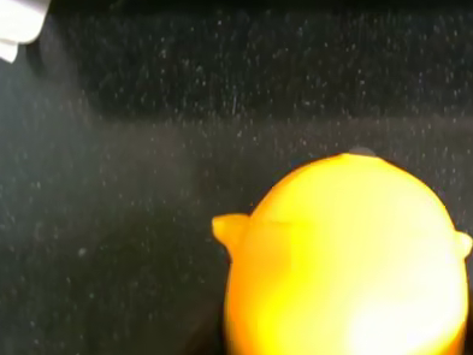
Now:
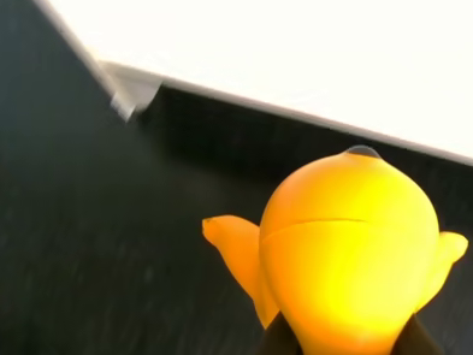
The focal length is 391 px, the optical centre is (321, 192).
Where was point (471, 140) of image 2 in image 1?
out of view
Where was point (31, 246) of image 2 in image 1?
out of view
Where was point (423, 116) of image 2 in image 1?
out of view
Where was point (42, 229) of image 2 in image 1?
out of view
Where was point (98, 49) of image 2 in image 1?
out of view
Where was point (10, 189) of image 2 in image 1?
out of view
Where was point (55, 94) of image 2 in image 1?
out of view
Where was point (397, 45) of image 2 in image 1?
out of view
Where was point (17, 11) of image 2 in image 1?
out of view
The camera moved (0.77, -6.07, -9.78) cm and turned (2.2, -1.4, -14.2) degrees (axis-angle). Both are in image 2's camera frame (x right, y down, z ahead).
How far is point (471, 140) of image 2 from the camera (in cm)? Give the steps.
Same point in image 1: out of view, so can't triangulate
Estimated depth ≈ 26.6 cm
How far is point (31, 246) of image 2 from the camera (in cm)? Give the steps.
Same point in image 1: out of view, so can't triangulate
Estimated depth ≈ 32.3 cm
